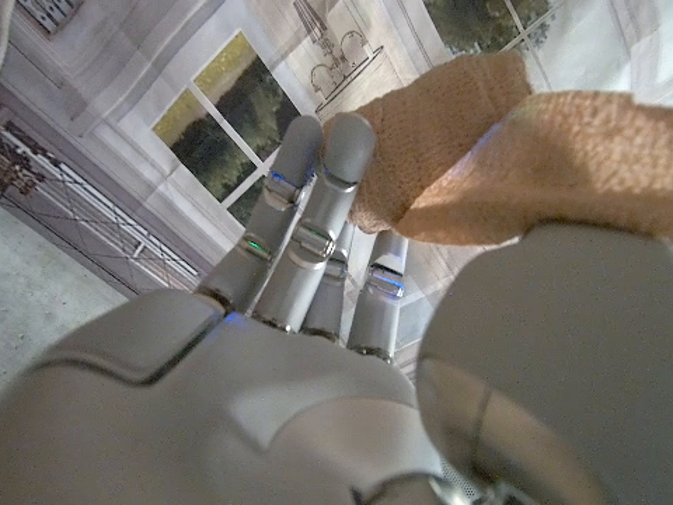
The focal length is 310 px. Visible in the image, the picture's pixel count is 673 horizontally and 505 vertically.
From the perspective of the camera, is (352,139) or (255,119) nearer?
(352,139)

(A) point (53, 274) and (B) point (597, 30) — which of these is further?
(A) point (53, 274)

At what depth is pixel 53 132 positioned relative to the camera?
383mm

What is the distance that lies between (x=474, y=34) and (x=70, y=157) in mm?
520

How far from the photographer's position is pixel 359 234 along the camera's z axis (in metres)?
0.503

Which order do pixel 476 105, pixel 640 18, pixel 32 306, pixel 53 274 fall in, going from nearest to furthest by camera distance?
pixel 476 105 → pixel 640 18 → pixel 32 306 → pixel 53 274

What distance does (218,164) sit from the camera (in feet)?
1.446

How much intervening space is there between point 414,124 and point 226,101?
0.370 meters

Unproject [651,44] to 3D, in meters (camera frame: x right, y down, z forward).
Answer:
(0.371, -0.226, 0.373)

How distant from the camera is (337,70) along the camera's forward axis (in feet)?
1.319

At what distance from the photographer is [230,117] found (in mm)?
419

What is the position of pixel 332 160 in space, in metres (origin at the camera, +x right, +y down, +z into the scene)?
(-0.001, -0.029, 0.107)

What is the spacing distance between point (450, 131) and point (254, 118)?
1.231ft

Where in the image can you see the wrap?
[557, 155]

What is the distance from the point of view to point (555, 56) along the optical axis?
37.9cm

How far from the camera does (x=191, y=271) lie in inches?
19.28

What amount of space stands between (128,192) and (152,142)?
0.073 m

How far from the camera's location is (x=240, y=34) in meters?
0.386
